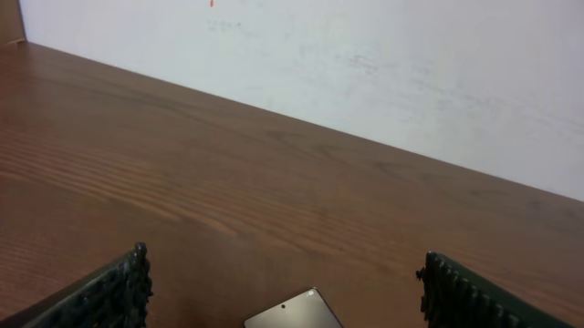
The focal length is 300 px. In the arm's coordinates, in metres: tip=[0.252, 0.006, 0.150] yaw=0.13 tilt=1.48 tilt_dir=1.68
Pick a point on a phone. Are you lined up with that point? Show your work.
Phone: pixel (303, 312)
Going straight down, the gripper lands: below the image
Offset right in the image ≈ 0.051 m
Offset up in the image ≈ 0.085 m
Image right, in the arm's axes = (cos(yaw), sin(yaw)) = (cos(0.13), sin(0.13)) = (0.992, 0.130)
Image up, in the arm's axes = (-sin(yaw), cos(yaw)) = (-0.130, 0.992)
Move = offset right × image right + offset up × image up = 0.051 × (0.992, 0.130) + 0.085 × (-0.130, 0.992) = (0.040, 0.091) m
New position = tip + move = (0.252, 0.006) + (0.040, 0.091) = (0.292, 0.097) m
Length of the move = √(0.040² + 0.091²) = 0.099 m
Lined up (within 0.02 m)? 0.099 ≥ 0.02, so no
